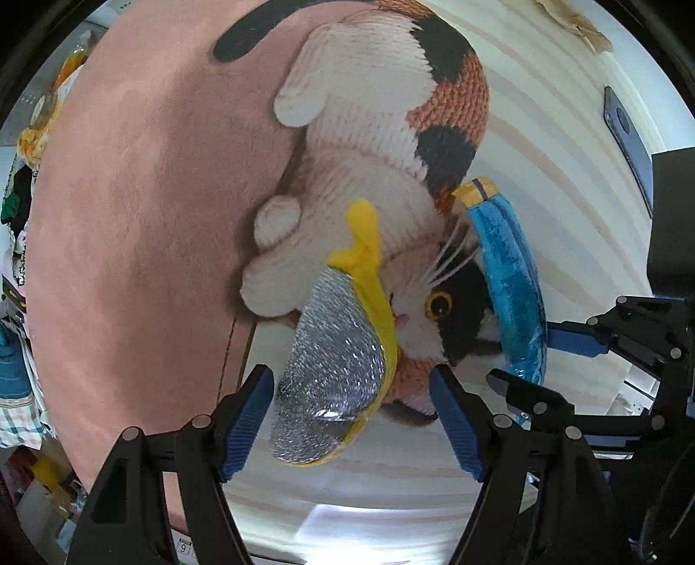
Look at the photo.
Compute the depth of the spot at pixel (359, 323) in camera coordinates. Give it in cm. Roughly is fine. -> 9
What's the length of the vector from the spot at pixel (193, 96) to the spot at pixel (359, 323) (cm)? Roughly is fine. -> 13
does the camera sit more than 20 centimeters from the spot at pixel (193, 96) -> No
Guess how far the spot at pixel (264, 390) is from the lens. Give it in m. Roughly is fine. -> 0.10
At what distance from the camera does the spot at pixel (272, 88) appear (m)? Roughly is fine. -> 0.09
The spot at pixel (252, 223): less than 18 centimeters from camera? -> Yes
